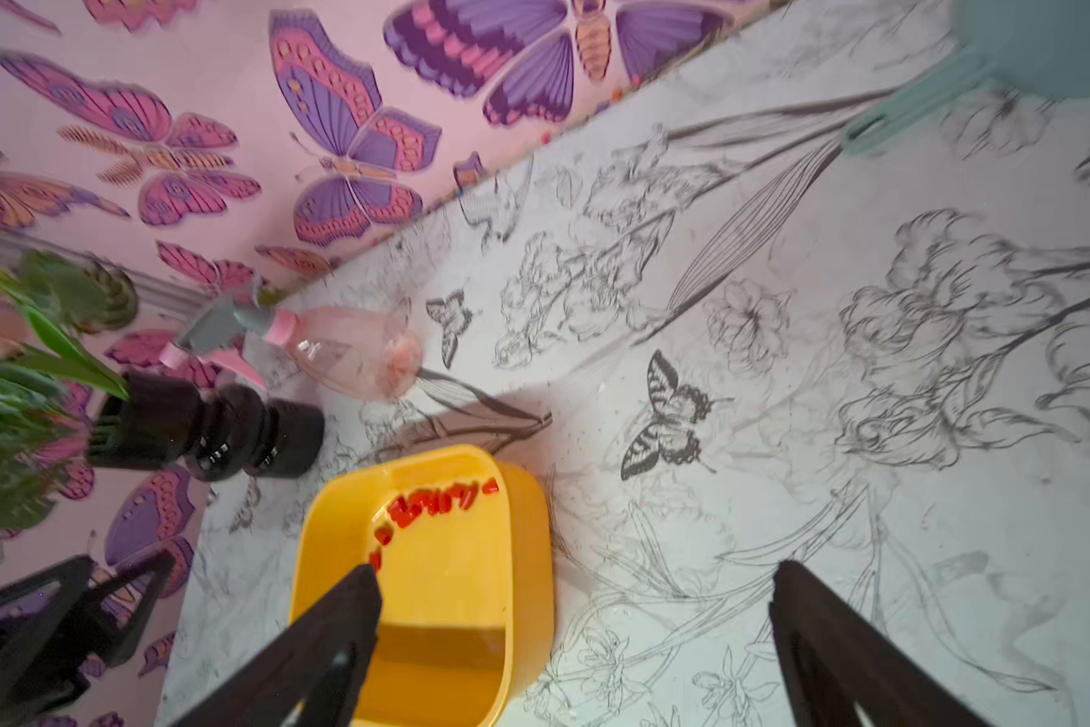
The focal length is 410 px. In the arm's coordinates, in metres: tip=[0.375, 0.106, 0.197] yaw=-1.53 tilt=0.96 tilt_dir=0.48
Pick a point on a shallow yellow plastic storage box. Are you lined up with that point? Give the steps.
Shallow yellow plastic storage box: at (465, 572)
Spot straight below the gripper: (741, 550)
Gap right in the picture ≈ -0.223 m
Gap up in the picture ≈ -0.023 m
Picture right, in the arm's axes = (cos(yaw), sin(yaw)) = (cos(-1.53), sin(-1.53)) = (0.041, -0.999)
Picture up, in the arm's axes = (-sin(yaw), cos(yaw)) = (0.999, 0.041)
Move = gap right * picture right + gap up * picture up = -0.223 * (0.041, -0.999) + (-0.023) * (0.999, 0.041) = (-0.032, 0.222) m
Target = tip + move = (0.375, 0.106) + (-0.032, 0.222) = (0.343, 0.328) m
Length of the move = sqrt((-0.032)^2 + 0.222^2) = 0.224 m
Lined up (within 0.02 m)? 0.224 >= 0.02, so no
